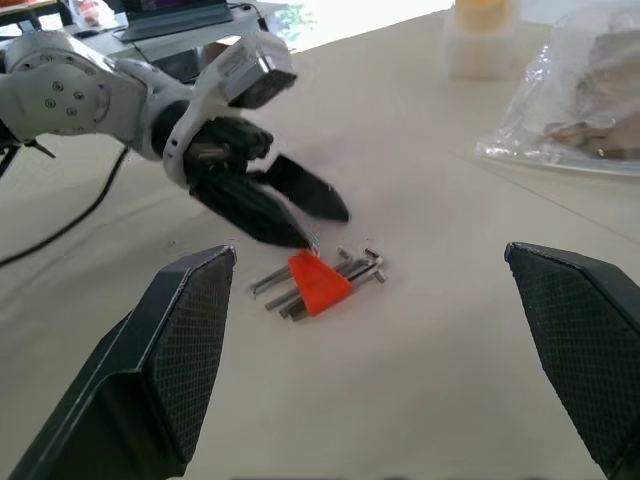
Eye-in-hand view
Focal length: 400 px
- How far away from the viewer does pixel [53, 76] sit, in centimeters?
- 24.4 cm
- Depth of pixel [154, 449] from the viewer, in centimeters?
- 6.4 cm
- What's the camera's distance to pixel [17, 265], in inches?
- 12.5 in
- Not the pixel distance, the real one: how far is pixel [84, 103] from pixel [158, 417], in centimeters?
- 26.2 cm
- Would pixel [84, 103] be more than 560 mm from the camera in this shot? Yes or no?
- no
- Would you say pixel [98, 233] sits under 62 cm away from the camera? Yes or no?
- yes
